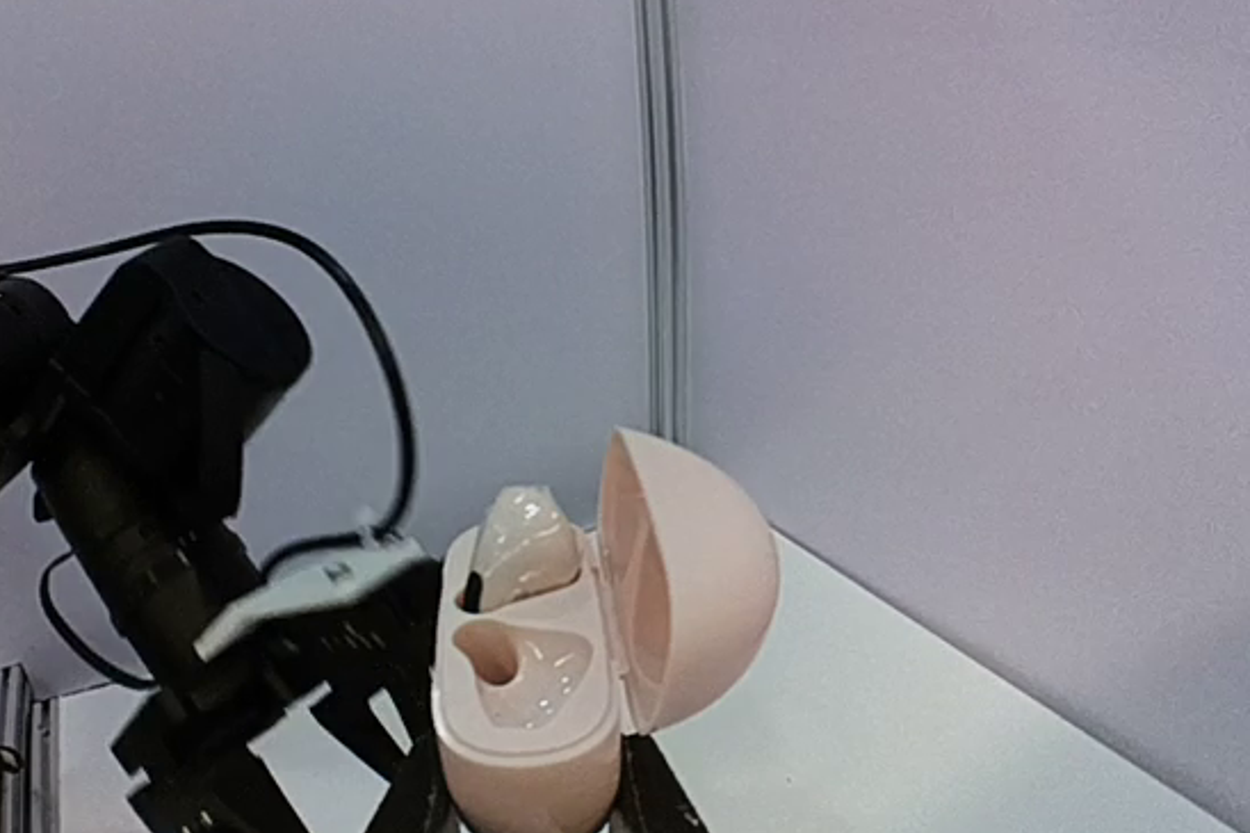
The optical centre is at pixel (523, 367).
[request] What is the position of the earbud expressed in the camera frame? Axes: x forward, y right, z down. Answer in inches.
[reply] (3.6, 0.0, 0.9)
